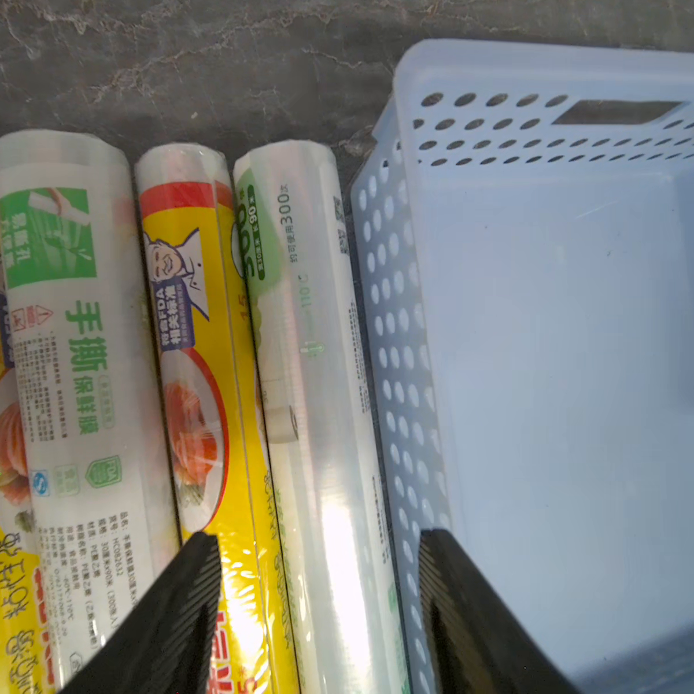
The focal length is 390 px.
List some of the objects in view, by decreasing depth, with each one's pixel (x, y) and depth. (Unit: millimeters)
plastic wrap roll: [328, 490]; 160 mm
plastic wrap roll: [204, 340]; 156 mm

